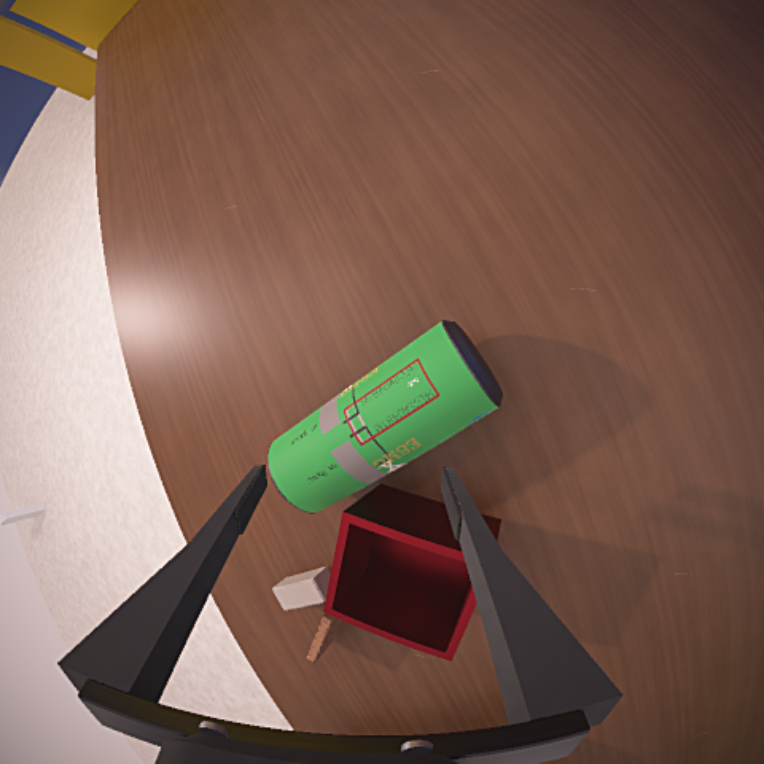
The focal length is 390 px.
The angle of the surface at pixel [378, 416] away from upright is 87°.
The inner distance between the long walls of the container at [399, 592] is 6.1 centimeters.
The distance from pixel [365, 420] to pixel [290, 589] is 15.4 centimeters.
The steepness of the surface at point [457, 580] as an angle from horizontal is 0°.
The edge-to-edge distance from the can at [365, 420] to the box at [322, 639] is 7.9 centimeters.
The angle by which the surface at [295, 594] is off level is 1°.
